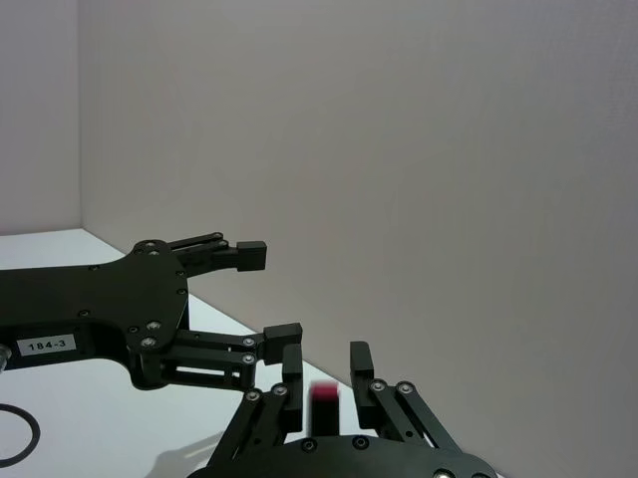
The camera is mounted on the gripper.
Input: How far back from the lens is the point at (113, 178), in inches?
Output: 27.2 in from the camera.
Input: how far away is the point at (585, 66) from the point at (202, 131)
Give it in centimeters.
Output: Somewhere around 42.1 cm.
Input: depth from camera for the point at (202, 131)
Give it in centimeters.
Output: Around 52.0 cm.
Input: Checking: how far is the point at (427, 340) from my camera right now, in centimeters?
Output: About 36.2 cm.
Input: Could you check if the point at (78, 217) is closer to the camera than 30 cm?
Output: no
